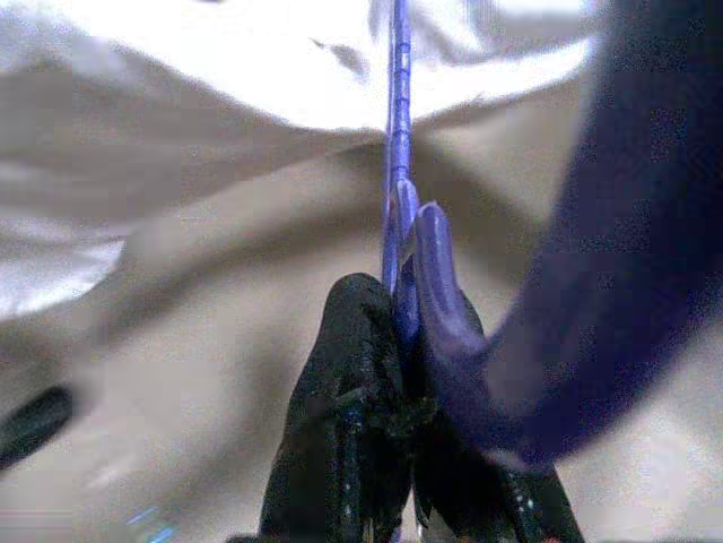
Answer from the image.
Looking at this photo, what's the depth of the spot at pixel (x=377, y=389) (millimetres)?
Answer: around 61 millimetres
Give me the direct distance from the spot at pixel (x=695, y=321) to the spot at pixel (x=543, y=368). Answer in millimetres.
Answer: around 15 millimetres
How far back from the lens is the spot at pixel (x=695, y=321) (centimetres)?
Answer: around 4.5 centimetres
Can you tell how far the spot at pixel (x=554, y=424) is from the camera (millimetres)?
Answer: around 48 millimetres
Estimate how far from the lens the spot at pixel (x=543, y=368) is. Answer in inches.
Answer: around 1.9 inches
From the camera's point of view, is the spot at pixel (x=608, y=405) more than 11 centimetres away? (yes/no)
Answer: no
